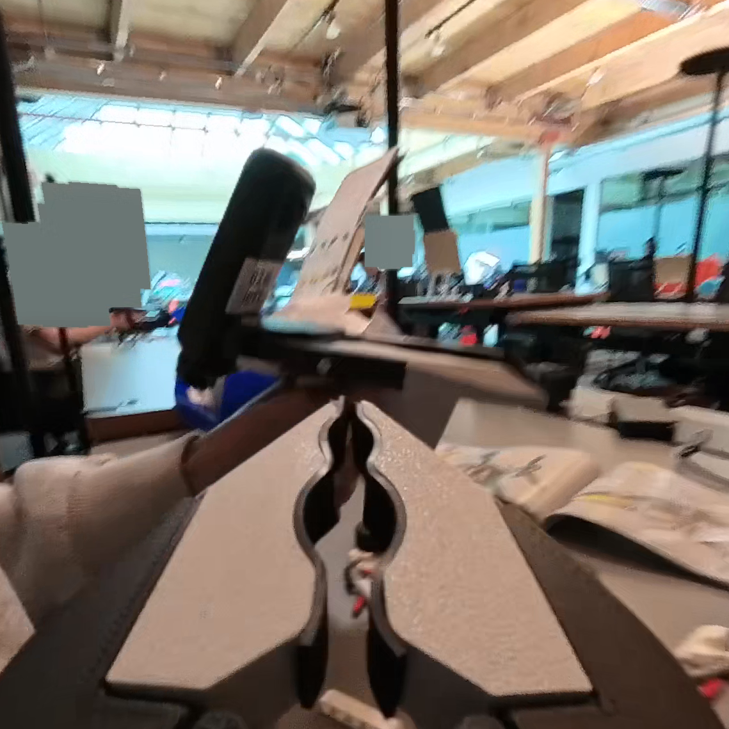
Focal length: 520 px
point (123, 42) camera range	5.28 meters.
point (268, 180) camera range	0.26 meters.
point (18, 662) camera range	0.06 meters.
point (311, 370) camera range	0.24 meters.
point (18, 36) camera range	5.30 meters.
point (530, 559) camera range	0.08 meters.
